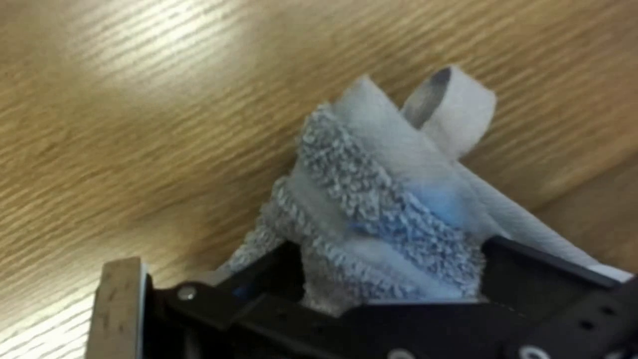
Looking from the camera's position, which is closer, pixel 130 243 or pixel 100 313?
pixel 100 313

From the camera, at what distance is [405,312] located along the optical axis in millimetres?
83

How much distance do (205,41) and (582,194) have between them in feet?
0.494

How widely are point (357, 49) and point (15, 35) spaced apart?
117 millimetres

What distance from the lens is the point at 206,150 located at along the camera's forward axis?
135mm

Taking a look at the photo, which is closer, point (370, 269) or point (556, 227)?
point (370, 269)

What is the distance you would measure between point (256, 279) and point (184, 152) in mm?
59

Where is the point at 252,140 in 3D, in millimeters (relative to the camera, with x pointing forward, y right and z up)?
(134, -24, 15)

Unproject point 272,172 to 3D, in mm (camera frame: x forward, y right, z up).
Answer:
(137, -18, 3)

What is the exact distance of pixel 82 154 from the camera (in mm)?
135

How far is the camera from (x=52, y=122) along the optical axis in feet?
0.435

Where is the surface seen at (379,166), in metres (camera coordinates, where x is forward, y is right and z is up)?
(0.115, 0.019, 0.004)

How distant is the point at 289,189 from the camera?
12.3 centimetres

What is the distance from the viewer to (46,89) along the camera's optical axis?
0.426 ft

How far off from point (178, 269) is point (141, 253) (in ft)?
0.052

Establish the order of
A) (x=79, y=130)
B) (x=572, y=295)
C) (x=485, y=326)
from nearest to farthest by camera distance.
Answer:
1. (x=485, y=326)
2. (x=572, y=295)
3. (x=79, y=130)

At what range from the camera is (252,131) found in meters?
0.133

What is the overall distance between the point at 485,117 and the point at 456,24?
0.034 m

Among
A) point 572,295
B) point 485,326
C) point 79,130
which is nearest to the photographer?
point 485,326

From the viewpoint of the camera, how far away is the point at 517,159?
0.448ft

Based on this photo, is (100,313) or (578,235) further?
(578,235)

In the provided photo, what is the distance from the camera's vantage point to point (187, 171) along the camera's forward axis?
13.7 cm
